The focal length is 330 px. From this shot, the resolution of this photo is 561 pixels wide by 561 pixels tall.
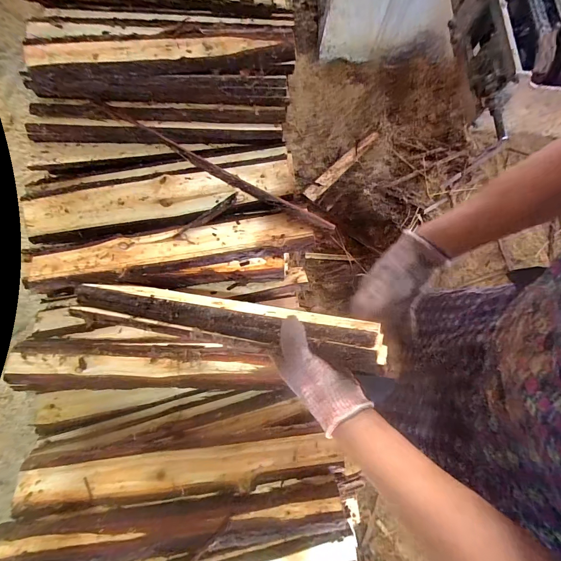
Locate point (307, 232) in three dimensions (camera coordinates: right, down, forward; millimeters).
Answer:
(48, -88, 595)

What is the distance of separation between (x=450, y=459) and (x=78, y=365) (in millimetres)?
581

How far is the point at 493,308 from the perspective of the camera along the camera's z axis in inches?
20.81

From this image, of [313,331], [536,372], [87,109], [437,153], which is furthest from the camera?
[437,153]

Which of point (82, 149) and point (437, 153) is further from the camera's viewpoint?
point (437, 153)

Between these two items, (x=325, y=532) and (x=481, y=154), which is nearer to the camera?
(x=325, y=532)

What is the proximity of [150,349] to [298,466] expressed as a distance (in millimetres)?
306

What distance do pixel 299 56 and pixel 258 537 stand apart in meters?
1.852

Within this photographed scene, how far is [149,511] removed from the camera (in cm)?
47.1

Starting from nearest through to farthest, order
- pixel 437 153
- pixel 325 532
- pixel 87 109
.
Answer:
1. pixel 325 532
2. pixel 87 109
3. pixel 437 153

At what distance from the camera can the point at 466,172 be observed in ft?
5.086

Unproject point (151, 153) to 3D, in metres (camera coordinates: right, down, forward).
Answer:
(-0.244, -0.239, 0.621)

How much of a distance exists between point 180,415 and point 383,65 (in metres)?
1.887

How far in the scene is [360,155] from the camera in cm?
150.8

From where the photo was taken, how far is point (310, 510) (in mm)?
464

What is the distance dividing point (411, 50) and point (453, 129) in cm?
45.1

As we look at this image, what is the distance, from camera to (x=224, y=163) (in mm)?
634

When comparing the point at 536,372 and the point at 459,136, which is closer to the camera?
the point at 536,372

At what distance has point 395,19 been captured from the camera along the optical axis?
1.531m

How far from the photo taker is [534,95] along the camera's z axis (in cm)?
63.0

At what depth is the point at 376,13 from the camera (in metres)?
1.486

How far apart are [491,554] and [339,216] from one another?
124.4 cm

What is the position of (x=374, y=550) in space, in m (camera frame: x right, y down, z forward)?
(0.309, 0.885, 1.074)
